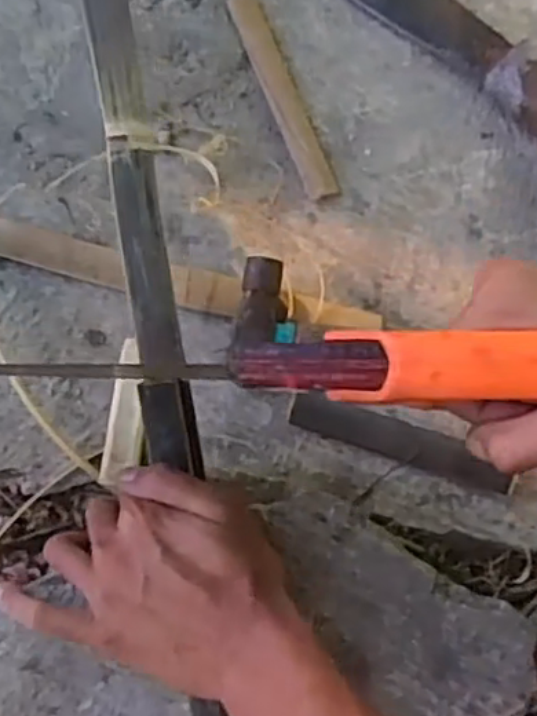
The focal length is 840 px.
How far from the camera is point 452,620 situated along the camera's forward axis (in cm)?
48.6

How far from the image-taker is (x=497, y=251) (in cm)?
57.9

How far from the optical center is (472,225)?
581 mm

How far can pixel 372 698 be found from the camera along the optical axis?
1.550ft

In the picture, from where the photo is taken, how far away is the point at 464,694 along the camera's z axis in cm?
48.1

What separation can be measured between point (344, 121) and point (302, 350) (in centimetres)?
28.1

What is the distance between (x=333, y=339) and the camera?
1.169ft

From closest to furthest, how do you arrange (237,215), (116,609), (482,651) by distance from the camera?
1. (116,609)
2. (482,651)
3. (237,215)

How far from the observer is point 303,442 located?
532 millimetres

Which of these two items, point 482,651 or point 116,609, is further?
point 482,651

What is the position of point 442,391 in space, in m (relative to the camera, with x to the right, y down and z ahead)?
(0.069, 0.014, 0.341)

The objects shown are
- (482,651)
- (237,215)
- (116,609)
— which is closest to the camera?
(116,609)

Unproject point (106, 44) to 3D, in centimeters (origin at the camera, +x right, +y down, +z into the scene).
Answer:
(-9.5, -18.2, 49.5)

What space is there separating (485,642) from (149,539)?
21.1cm

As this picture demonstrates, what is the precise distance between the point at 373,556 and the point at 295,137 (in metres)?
0.283

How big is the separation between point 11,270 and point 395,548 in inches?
11.81

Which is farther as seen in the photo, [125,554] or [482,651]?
[482,651]

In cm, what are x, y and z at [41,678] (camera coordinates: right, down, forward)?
(-12.3, 17.4, 44.0)

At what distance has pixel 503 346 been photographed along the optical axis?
0.337 m

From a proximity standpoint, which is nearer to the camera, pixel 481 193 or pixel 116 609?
pixel 116 609

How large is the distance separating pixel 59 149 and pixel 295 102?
0.164m

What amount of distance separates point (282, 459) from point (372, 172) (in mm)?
205

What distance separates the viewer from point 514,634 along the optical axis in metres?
0.493
